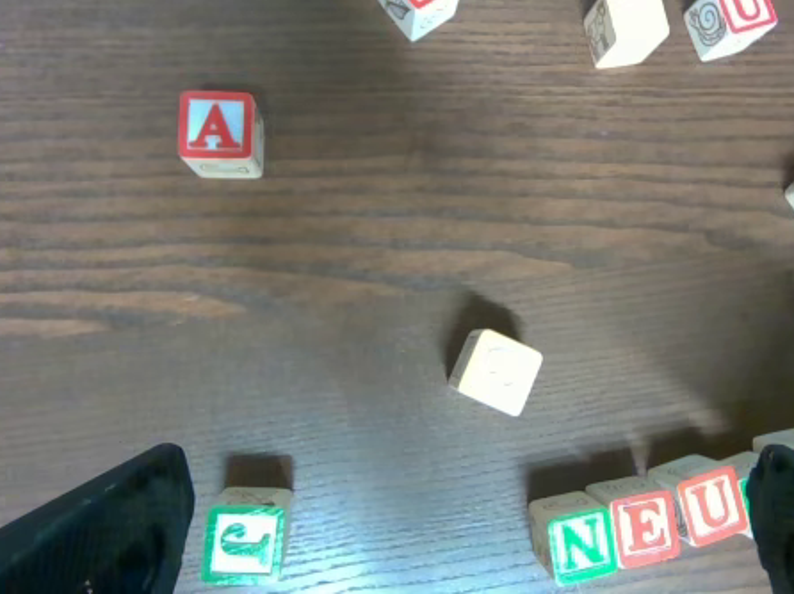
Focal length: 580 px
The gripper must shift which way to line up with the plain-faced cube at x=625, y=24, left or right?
right
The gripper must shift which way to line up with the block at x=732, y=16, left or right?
right
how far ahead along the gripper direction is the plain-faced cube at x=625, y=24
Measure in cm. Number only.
24.4
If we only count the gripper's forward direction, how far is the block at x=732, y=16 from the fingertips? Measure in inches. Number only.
10.2
